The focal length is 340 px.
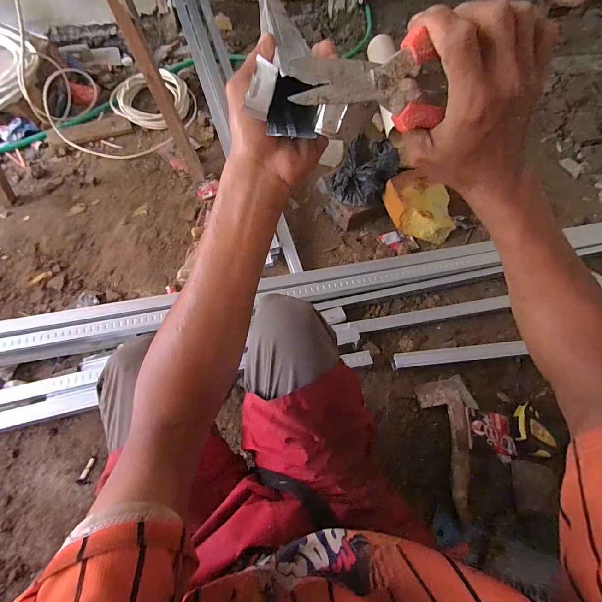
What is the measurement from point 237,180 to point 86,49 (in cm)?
176.8

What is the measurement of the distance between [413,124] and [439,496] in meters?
0.737

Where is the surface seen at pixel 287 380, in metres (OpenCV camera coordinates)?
(-0.017, 0.104, 0.449)

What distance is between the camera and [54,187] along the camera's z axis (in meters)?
1.188

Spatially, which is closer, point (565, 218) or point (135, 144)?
point (565, 218)

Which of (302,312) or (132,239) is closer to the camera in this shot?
(302,312)

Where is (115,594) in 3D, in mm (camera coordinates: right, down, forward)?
(-99, 157, 183)

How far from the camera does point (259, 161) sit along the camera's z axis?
0.253 m

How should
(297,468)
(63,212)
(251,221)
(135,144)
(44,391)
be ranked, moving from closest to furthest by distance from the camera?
1. (251,221)
2. (297,468)
3. (44,391)
4. (63,212)
5. (135,144)

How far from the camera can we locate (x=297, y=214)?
1.141 metres

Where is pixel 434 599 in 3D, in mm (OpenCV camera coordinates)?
(102, 226, 257)

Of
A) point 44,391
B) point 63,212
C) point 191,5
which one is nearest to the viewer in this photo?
point 44,391

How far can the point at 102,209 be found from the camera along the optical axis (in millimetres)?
1138

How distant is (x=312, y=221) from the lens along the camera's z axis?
44.05 inches

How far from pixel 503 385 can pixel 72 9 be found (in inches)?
84.47

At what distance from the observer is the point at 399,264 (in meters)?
0.899

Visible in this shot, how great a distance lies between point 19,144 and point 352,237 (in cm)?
127.9

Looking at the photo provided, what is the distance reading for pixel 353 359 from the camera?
83.0cm

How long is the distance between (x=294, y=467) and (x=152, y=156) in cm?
122.6

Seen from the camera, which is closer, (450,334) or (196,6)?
(450,334)

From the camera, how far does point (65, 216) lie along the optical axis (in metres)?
1.115

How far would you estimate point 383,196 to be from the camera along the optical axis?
103.7cm

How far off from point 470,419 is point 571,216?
781 mm
